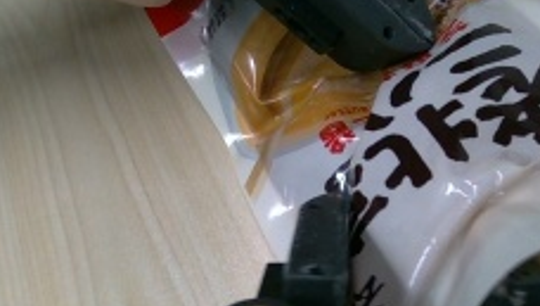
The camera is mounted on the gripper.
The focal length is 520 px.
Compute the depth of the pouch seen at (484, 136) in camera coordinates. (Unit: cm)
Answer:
7.4cm
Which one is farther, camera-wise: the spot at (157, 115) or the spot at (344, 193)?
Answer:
The spot at (157, 115)
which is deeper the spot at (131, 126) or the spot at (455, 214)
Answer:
The spot at (131, 126)
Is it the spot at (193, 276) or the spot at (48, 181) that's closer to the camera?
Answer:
The spot at (193, 276)
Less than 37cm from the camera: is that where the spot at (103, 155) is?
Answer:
Yes
